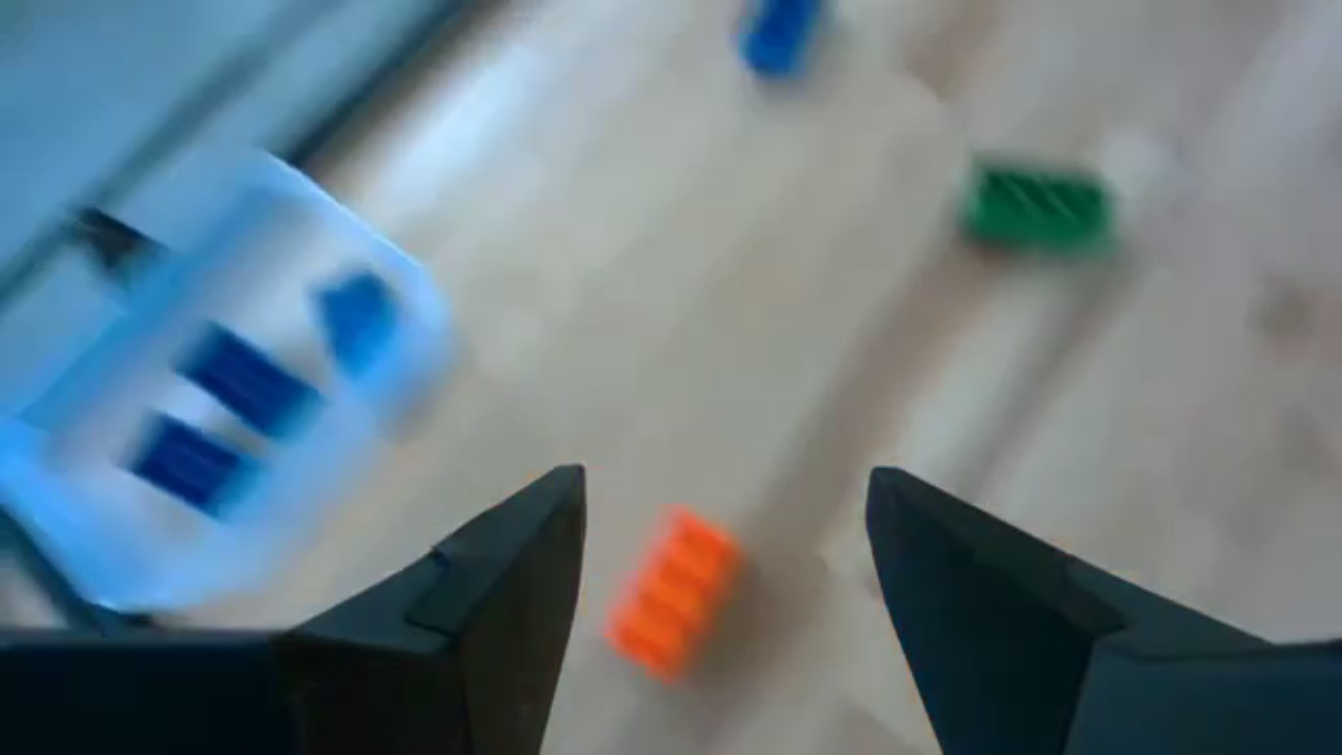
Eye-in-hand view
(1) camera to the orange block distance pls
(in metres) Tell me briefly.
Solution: It's 0.294m away.
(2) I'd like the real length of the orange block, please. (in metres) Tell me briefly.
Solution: I'd put the orange block at 0.066m.
